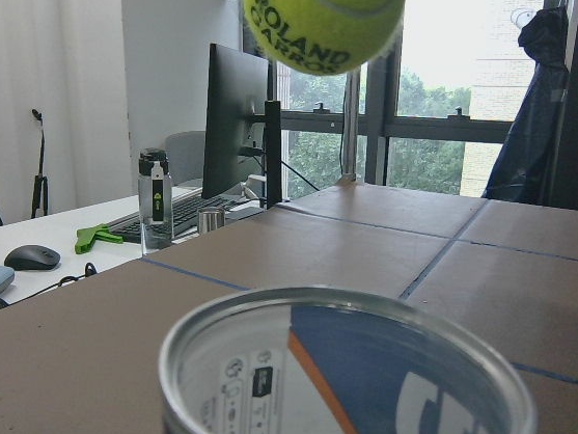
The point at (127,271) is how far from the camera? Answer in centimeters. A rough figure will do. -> approximately 70 cm
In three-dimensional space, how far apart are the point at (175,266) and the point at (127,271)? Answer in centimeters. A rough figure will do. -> approximately 7 cm
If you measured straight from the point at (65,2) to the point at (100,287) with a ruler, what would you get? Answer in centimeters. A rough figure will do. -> approximately 211 cm
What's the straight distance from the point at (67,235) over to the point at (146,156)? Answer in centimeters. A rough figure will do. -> approximately 37 cm
